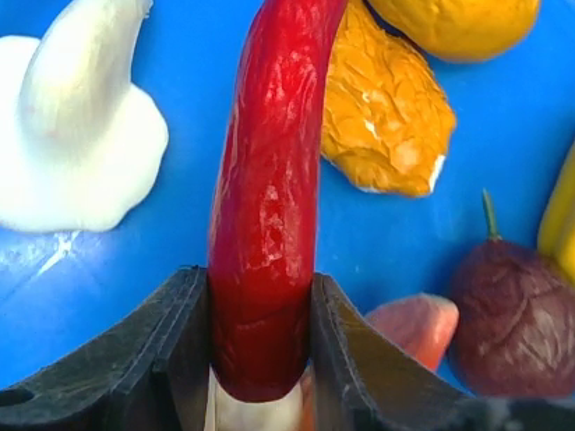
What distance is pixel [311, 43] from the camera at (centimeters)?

13.1 cm, roughly.

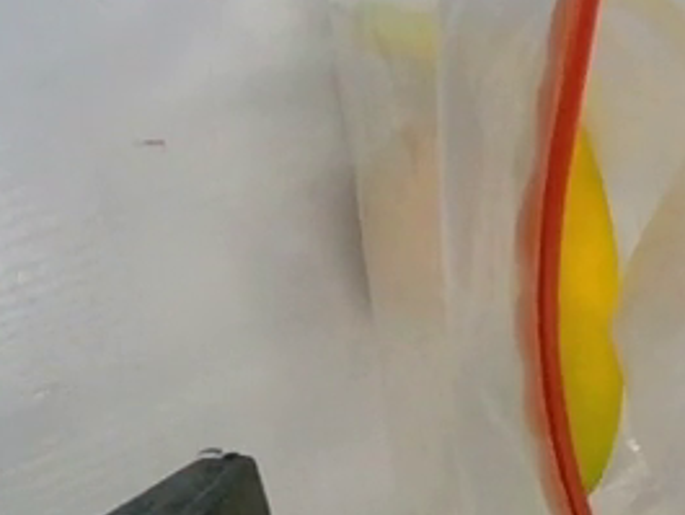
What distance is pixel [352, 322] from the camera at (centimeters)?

35.8 cm, roughly.

